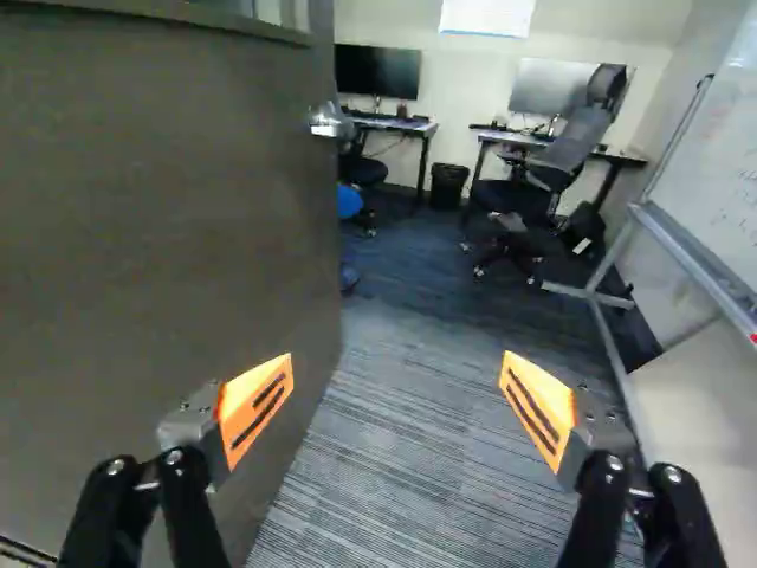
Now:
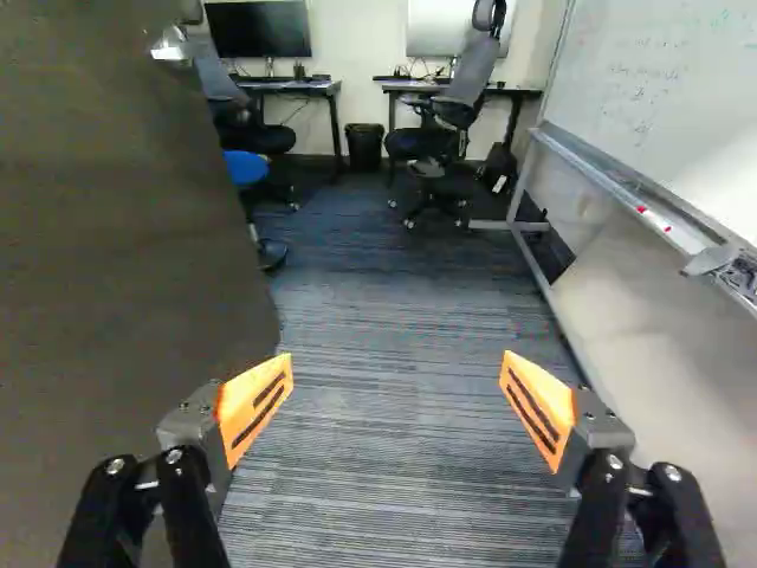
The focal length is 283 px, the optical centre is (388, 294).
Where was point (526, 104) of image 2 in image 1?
[626, 170]
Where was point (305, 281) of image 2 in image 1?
[371, 310]
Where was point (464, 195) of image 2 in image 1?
[541, 252]
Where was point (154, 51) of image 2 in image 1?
[313, 127]
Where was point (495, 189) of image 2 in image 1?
[575, 250]
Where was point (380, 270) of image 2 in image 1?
[443, 315]
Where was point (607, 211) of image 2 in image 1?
[709, 312]
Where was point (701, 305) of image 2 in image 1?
out of view
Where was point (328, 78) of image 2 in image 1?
[426, 120]
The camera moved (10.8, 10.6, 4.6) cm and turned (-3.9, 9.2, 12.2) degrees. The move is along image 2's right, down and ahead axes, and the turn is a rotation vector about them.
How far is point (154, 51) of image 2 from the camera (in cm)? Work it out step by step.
Match in image 1: (313, 127)
Lens distortion: too large to triangulate
Depth by eye ≈ 53.9 cm
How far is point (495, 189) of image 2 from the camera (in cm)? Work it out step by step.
Match in image 1: (575, 250)
Lens distortion: small
Corrected for the turn = (575, 250) rotated by (3.9, -9.2, -12.2) degrees = (504, 203)
Parallax in y = 203 - 189 = 14 px
Pixels from centre = 203 - 294 = -91 px
Depth = (focal length × move down - pixels from centre × move ahead) / parallax = (283 × 10.6 - (-91) × 4.6) / 14 = (2999.8 - (-418.6)) / 14 = 3418.4 / 14 = 244.2 cm
